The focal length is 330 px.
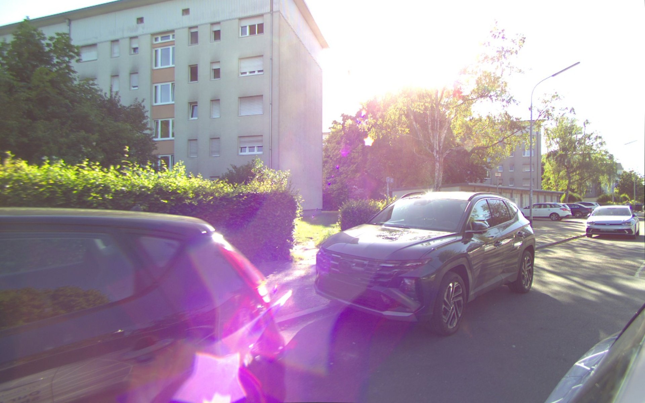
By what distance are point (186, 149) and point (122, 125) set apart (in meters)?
14.6

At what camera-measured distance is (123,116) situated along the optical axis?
11.4 metres

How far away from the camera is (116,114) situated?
38.2 feet

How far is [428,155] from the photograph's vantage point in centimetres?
2693

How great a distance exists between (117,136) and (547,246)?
1499 cm

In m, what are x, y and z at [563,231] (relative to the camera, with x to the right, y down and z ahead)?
(11.70, 1.57, 15.91)

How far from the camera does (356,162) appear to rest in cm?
4078

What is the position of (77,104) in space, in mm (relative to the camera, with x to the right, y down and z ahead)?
(-7572, -2808, 10489)

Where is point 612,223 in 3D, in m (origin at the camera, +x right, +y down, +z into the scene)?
(12.77, 1.07, 14.45)

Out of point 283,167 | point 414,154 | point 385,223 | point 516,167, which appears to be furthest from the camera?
point 516,167

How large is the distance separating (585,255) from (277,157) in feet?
55.6

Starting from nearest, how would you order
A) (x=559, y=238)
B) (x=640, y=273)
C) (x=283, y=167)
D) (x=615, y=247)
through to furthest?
(x=640, y=273), (x=615, y=247), (x=559, y=238), (x=283, y=167)

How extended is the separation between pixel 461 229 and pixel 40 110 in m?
12.0

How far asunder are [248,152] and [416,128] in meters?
13.6

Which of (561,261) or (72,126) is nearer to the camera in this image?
(561,261)

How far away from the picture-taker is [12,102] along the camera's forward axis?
10209mm

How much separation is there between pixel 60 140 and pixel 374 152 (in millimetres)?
26314

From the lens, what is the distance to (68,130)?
9586mm

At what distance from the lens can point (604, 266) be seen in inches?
304

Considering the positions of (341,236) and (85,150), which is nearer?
(341,236)

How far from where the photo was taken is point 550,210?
28.4m

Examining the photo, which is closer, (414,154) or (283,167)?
(283,167)

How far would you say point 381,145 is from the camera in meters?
32.1
